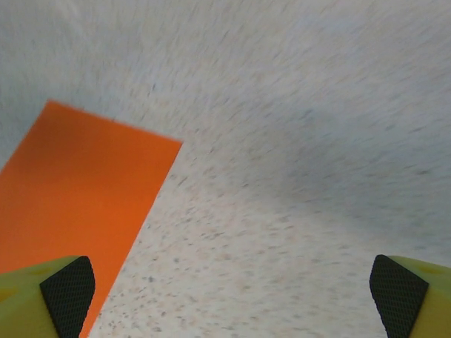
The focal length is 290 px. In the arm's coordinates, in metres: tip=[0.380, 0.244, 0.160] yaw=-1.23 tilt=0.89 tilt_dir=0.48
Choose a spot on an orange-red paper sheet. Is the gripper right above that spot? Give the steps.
Orange-red paper sheet: pixel (75, 190)
Spot straight below the gripper: (265, 283)
Gap right in the picture ≈ -0.187 m
Gap up in the picture ≈ 0.090 m
Picture right, in the arm's axes = (cos(yaw), sin(yaw)) = (cos(-1.23), sin(-1.23)) = (0.334, -0.942)
Picture up, in the arm's axes = (-sin(yaw), cos(yaw)) = (0.942, 0.334)
Move = gap right · picture right + gap up · picture up = -0.187 · (0.334, -0.942) + 0.090 · (0.942, 0.334) = (0.022, 0.206) m
New position = tip + move = (0.380, 0.244) + (0.022, 0.206) = (0.402, 0.450) m
Distance to move = √(0.022² + 0.206²) = 0.207 m
Lined up (within 0.02 m)? 0.207 ≥ 0.02, so no
